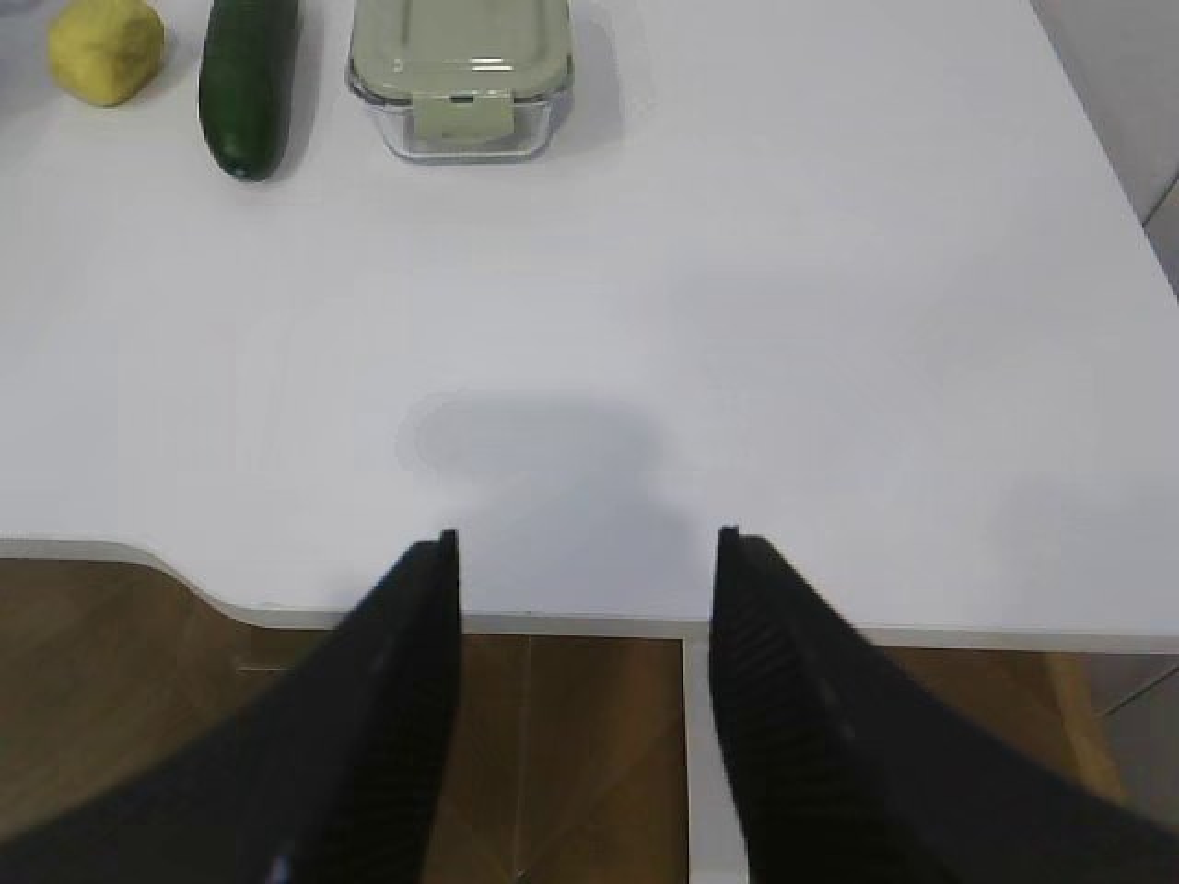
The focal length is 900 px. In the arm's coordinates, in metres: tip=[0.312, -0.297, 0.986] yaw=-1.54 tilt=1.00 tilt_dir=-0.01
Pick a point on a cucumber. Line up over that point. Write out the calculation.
Cucumber: at (249, 78)
Where the gripper would land: (538, 828)
Error right in the picture ≈ -0.146 m
Error up in the picture ≈ 0.337 m
Picture right, in the arm's axes = (cos(yaw), sin(yaw)) = (cos(-1.54), sin(-1.54)) = (0.031, -1.000)
Picture up, in the arm's axes = (-sin(yaw), cos(yaw)) = (1.000, 0.031)
Move = error right × picture right + error up × picture up = -0.146 × (0.031, -1.000) + 0.337 × (1.000, 0.031) = (0.332, 0.156) m
Target = tip + move = (0.312, -0.297) + (0.332, 0.156) = (0.644, -0.141) m
Distance to move = √(0.332² + 0.156²) = 0.367 m
Already lined up (within 0.02 m)? 0.367 ≥ 0.02, so no
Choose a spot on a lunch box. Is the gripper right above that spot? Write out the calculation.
Lunch box: at (457, 76)
Where the gripper would land: (538, 828)
Error right in the picture ≈ -0.041 m
Error up in the picture ≈ 0.309 m
Picture right, in the arm's axes = (cos(yaw), sin(yaw)) = (cos(-1.54), sin(-1.54)) = (0.031, -1.000)
Picture up, in the arm's axes = (-sin(yaw), cos(yaw)) = (1.000, 0.031)
Move = error right × picture right + error up × picture up = -0.041 × (0.031, -1.000) + 0.309 × (1.000, 0.031) = (0.308, 0.051) m
Target = tip + move = (0.312, -0.297) + (0.308, 0.051) = (0.620, -0.246) m
Distance to move = √(0.308² + 0.051²) = 0.312 m
Lined up (within 0.02 m)? 0.312 ≥ 0.02, so no
